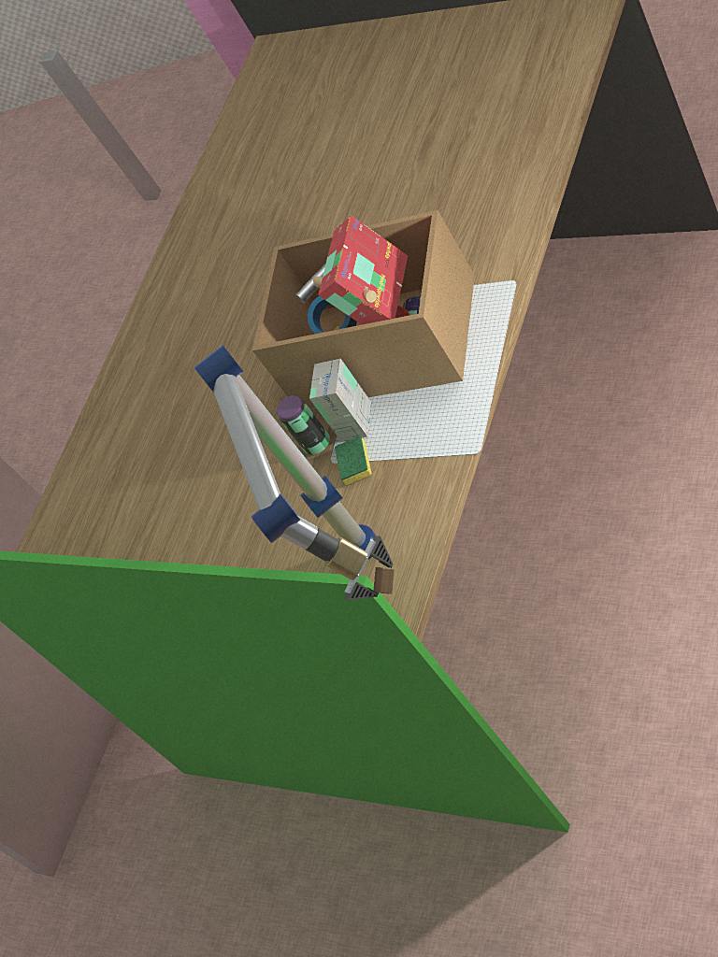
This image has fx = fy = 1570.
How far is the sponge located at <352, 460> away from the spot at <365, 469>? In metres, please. 0.04 meters
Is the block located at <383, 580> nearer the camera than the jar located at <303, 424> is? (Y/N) Y
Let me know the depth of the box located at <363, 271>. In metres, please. 3.29 meters
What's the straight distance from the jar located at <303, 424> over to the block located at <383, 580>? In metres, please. 0.73 meters
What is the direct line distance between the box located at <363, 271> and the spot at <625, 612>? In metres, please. 1.22 meters
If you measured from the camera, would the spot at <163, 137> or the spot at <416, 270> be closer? the spot at <416, 270>
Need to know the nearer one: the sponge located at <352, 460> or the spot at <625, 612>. the sponge located at <352, 460>
